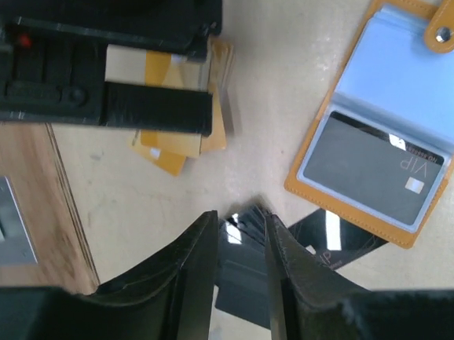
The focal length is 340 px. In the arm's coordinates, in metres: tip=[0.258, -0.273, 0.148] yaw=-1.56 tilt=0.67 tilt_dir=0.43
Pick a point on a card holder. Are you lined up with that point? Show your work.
Card holder: at (430, 67)
Spot straight below the gripper: (294, 160)
Gap right in the image ≈ 0.089 m
Gap up in the image ≈ 0.069 m
Image right, in the arm's axes = (cos(yaw), sin(yaw)) = (cos(-1.56), sin(-1.56)) = (0.011, -1.000)
Image up, in the arm's axes = (-sin(yaw), cos(yaw)) = (1.000, 0.011)
Move = gap right * image right + gap up * image up = 0.089 * (0.011, -1.000) + 0.069 * (1.000, 0.011) = (0.070, -0.088) m
New position = tip + move = (0.258, -0.273) + (0.070, -0.088) = (0.328, -0.361) m
Distance to move = sqrt(0.070^2 + (-0.088)^2) = 0.112 m
Lined up (within 0.02 m)? 0.112 >= 0.02, so no
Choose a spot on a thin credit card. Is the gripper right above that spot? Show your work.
Thin credit card: at (376, 168)
Spot straight below the gripper: (294, 160)
Gap right in the image ≈ 0.060 m
Gap up in the image ≈ -0.001 m
Image right, in the arm's axes = (cos(yaw), sin(yaw)) = (cos(-1.56), sin(-1.56)) = (0.011, -1.000)
Image up, in the arm's axes = (-sin(yaw), cos(yaw)) = (1.000, 0.011)
Move = gap right * image right + gap up * image up = 0.060 * (0.011, -1.000) + (-0.001) * (1.000, 0.011) = (0.000, -0.060) m
New position = tip + move = (0.258, -0.273) + (0.000, -0.060) = (0.258, -0.333) m
Distance to move = sqrt(0.000^2 + (-0.060)^2) = 0.060 m
Lined up (within 0.02 m)? 0.060 >= 0.02, so no
